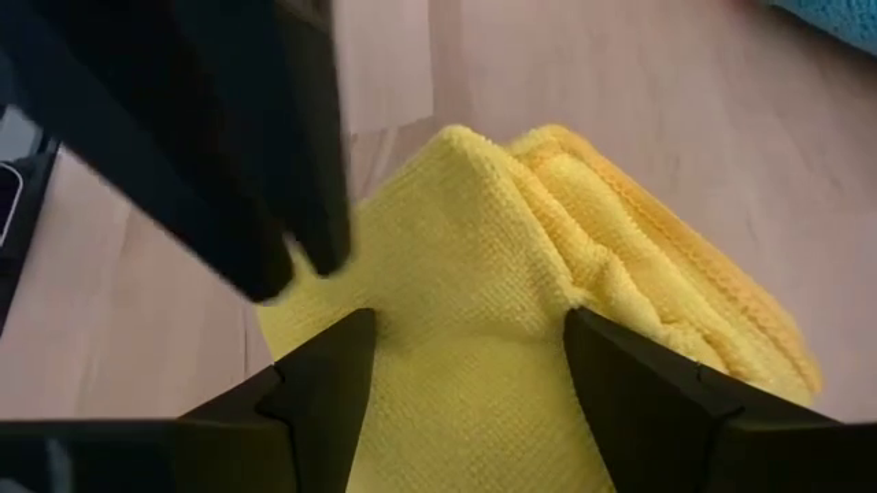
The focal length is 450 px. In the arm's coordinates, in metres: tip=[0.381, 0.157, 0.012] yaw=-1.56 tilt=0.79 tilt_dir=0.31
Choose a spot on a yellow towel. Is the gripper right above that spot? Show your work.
Yellow towel: pixel (513, 233)
Going straight down, the gripper lands at: (476, 323)
Error right in the image ≈ 0.011 m
Error up in the image ≈ 0.019 m
Image right, in the arm's axes = (cos(yaw), sin(yaw)) = (cos(-1.56), sin(-1.56)) = (0.011, -1.000)
Image up, in the arm's axes = (-sin(yaw), cos(yaw)) = (1.000, 0.011)
Move = error right * image right + error up * image up = 0.011 * (0.011, -1.000) + 0.019 * (1.000, 0.011) = (0.019, -0.011) m
Goal = tip + move = (0.381, 0.157) + (0.019, -0.011) = (0.400, 0.146) m
Distance to move = sqrt(0.019^2 + (-0.011)^2) = 0.022 m
Lined up (within 0.02 m)? 0.022 >= 0.02, so no
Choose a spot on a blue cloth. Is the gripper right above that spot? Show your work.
Blue cloth: pixel (844, 26)
Going straight down, the gripper lands at: (476, 323)
Error right in the image ≈ 0.105 m
Error up in the image ≈ 0.080 m
Image right, in the arm's axes = (cos(yaw), sin(yaw)) = (cos(-1.56), sin(-1.56)) = (0.011, -1.000)
Image up, in the arm's axes = (-sin(yaw), cos(yaw)) = (1.000, 0.011)
Move = error right * image right + error up * image up = 0.105 * (0.011, -1.000) + 0.080 * (1.000, 0.011) = (0.081, -0.104) m
Goal = tip + move = (0.381, 0.157) + (0.081, -0.104) = (0.462, 0.053) m
Distance to move = sqrt(0.081^2 + (-0.104)^2) = 0.132 m
Lined up (within 0.02 m)? 0.132 >= 0.02, so no
